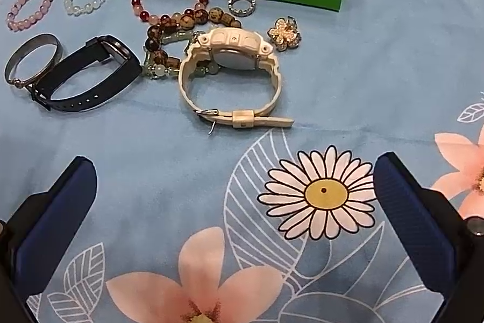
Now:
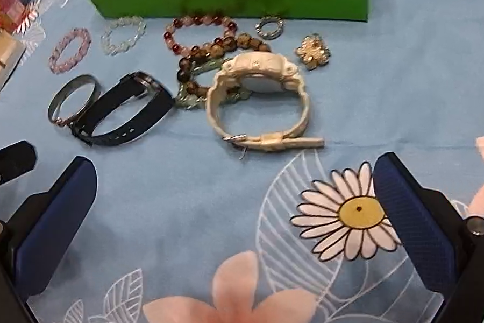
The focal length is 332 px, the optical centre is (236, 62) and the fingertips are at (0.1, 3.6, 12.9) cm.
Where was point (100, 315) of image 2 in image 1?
[61, 292]
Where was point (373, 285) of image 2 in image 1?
[336, 264]
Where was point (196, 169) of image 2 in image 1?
[161, 141]
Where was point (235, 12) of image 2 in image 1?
out of view
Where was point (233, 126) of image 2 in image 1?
[201, 100]
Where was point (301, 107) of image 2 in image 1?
[272, 86]
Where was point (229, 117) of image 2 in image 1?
[197, 91]
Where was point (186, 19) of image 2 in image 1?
out of view
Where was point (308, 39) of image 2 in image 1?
[282, 21]
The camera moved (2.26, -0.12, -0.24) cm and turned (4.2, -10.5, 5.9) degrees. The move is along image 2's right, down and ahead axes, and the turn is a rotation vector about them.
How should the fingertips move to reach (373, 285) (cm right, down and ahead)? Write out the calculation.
In image 1: (336, 264)
Lens distortion: too large to triangulate
Estimated depth ≈ 13.6 cm
Right of the camera ≈ 7.3 cm
Down from the camera ≈ 11.8 cm
From the fingertips = (right, down, depth) - fingertips = (7.3, 11.8, 13.6) - (0.1, 3.6, 12.9) = (7.2, 8.2, 0.7) cm
Between the fingers? no
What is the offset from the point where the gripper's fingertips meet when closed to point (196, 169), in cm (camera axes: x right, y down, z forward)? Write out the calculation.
In image 1: (161, 141)
Lens distortion: small
Without the rotation = (161, 141) rotated by (-4.2, 10.5, -5.9) degrees = (232, 169)
Shift in x = 232 - 196 = 36 px
Pixels from centre = 232 - 236 = -4 px
Depth = (focal length × move right - pixels from centre × move ahead) / shift = (332 × 2.26 - (-4) × (-0.24)) / 36 = (750.32 - 0.96) / 36 = 749.36 / 36 = 20.8 cm
Right of the camera ≈ -2.7 cm
Down from the camera ≈ 6.9 cm
From the fingertips = (right, down, depth) - fingertips = (-2.7, 6.9, 20.8) - (0.1, 3.6, 12.9) = (-2.8, 3.3, 7.9) cm
Between the fingers? no
